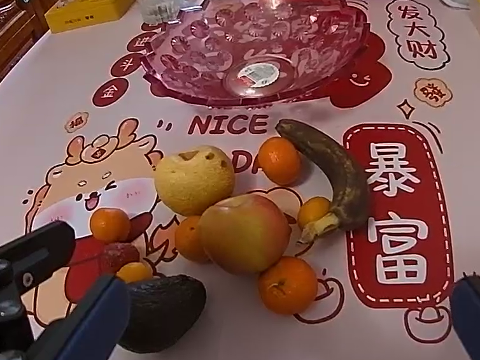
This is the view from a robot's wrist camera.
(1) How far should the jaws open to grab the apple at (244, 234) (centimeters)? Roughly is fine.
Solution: 6 cm
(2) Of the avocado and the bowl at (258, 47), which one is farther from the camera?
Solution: The bowl
